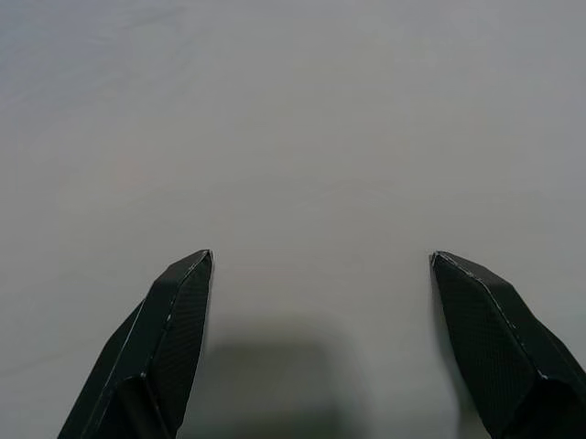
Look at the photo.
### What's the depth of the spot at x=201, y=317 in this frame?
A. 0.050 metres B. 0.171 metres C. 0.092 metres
C

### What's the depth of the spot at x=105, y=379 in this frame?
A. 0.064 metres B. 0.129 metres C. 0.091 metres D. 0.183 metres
A

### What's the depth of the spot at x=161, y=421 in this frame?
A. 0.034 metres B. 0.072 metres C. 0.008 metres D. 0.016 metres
B

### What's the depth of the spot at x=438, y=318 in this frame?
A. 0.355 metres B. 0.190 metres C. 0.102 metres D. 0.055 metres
C

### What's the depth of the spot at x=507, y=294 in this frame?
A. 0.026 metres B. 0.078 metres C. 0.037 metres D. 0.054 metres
B

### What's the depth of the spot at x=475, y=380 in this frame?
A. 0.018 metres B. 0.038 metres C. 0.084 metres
C

